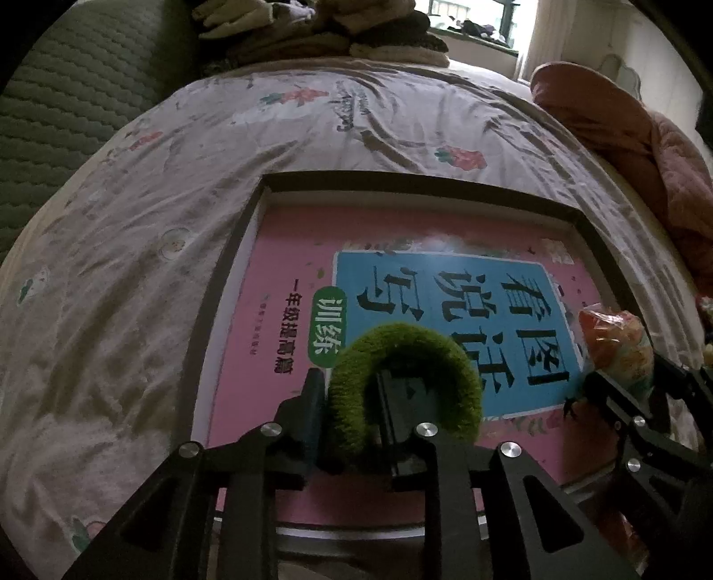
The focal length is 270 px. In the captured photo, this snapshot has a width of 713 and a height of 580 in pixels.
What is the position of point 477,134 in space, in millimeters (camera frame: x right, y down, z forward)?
(183, -249, 313)

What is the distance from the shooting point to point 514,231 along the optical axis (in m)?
0.20

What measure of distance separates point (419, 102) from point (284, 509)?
1.723 ft

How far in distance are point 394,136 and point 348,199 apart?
0.501ft

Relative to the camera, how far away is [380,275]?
17.3 centimetres

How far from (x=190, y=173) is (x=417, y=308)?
0.887 ft

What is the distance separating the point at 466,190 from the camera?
0.653ft

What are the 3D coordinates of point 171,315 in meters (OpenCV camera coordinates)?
(-0.119, 0.006, 0.153)

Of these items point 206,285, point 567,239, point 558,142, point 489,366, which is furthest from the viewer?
point 558,142

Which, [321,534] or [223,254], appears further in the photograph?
[223,254]

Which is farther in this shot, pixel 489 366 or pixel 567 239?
pixel 567 239

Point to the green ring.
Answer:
(446, 357)

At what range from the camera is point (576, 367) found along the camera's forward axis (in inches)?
5.38

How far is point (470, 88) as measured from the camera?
44.9cm

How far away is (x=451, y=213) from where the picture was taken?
207mm

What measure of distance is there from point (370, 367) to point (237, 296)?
0.10m

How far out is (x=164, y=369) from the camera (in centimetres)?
13.5

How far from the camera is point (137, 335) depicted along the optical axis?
14.3 cm
